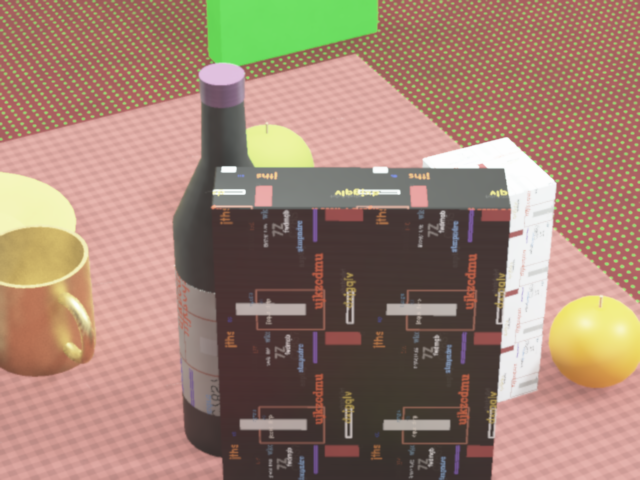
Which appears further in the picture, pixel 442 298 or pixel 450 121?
pixel 450 121

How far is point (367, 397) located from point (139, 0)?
2536mm

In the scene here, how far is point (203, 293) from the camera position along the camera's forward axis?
1198mm

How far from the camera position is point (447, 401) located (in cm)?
116.8

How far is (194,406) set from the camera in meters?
1.264

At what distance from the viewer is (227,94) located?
113.2 centimetres

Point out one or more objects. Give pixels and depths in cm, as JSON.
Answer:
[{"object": "box", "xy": [359, 320], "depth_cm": 113.0}]

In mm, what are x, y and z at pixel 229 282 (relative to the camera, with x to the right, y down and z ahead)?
(-58, 27, 1113)

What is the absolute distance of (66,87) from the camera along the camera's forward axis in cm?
329.3

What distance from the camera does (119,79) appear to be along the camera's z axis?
3318 mm

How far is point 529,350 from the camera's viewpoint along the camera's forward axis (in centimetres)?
131.5

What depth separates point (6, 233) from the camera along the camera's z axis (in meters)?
1.370

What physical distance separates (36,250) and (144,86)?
6.340 feet

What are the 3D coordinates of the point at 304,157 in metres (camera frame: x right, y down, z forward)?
(-0.014, -0.072, 1.516)

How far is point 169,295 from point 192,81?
6.238 ft

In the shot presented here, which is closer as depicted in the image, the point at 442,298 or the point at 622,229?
the point at 442,298

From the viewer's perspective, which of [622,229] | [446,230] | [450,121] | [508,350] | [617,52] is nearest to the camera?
[446,230]

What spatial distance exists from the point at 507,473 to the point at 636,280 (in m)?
1.557
